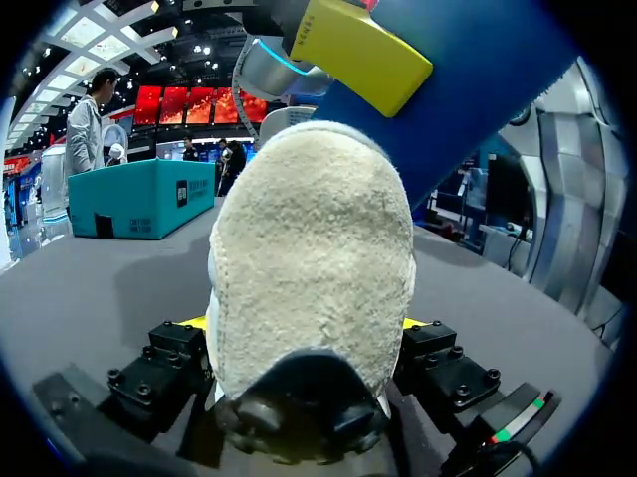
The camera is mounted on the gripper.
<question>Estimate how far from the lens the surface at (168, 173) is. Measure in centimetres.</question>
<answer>30.7 cm.</answer>
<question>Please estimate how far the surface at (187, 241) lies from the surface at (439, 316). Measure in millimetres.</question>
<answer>365 mm.</answer>
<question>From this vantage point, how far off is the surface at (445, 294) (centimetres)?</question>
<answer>20.0 cm.</answer>
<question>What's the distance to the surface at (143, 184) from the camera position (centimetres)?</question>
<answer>26.3 cm.</answer>
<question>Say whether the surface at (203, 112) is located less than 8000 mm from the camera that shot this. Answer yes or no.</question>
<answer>Yes.</answer>
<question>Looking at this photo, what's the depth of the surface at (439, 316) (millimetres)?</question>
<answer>163 mm.</answer>
